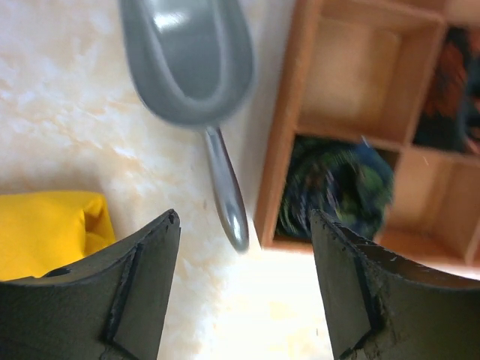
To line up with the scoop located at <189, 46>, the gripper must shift left.
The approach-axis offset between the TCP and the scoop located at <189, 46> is 136 millimeters.
